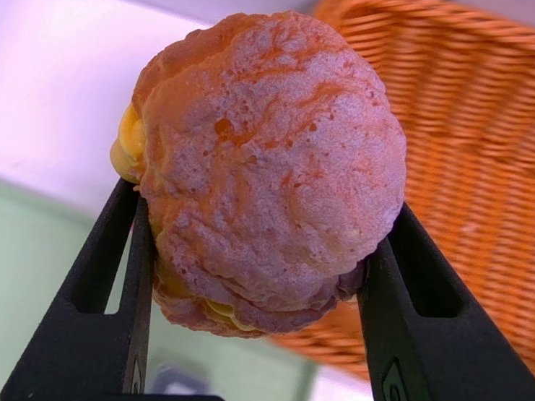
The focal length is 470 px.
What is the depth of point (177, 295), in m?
0.12
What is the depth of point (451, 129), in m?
0.31
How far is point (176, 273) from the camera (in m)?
0.10
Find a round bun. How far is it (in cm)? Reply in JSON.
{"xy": [268, 169], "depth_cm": 9.2}
